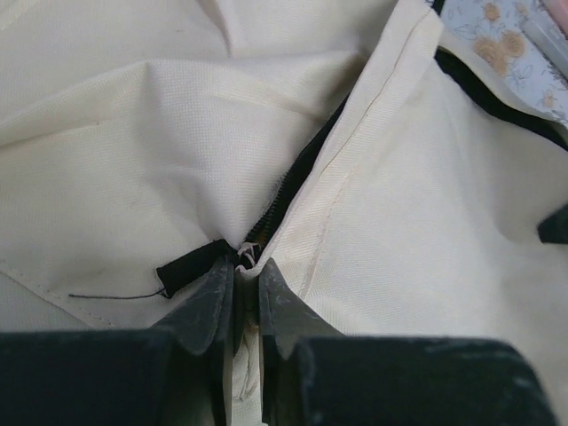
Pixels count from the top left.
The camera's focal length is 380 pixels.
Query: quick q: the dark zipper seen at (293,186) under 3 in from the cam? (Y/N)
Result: N
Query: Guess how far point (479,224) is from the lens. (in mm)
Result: 240 mm
